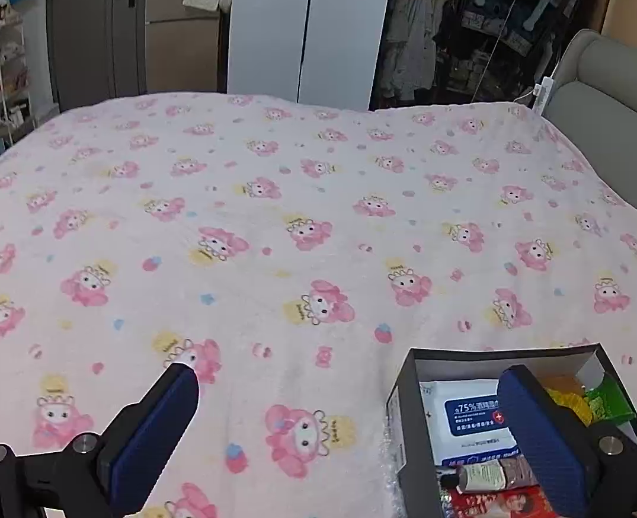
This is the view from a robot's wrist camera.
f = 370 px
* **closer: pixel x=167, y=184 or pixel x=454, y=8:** pixel x=167, y=184
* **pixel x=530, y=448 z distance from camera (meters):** 0.075
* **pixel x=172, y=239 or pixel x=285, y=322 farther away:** pixel x=172, y=239
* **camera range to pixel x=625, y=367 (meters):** 0.405
